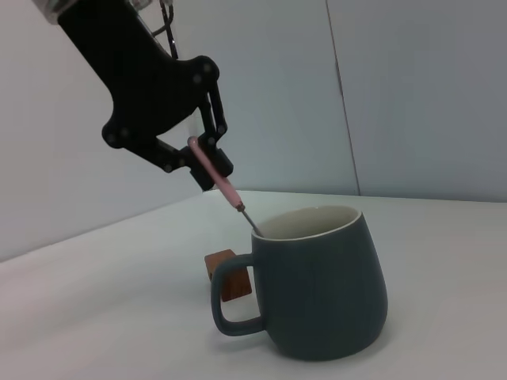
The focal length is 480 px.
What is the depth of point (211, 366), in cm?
35.0
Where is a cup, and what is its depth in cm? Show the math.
Location: (321, 285)
Endpoints: (212, 301), (382, 273)
Size in pixels = sqrt((382 - 212)^2 + (301 - 273)^2) = 172 px
Physical size: about 12.0 cm
Depth = focal length * physical size / size in pixels = 480 * 12.0 / 172 = 33.5 cm
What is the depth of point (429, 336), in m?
0.329
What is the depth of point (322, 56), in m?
0.699
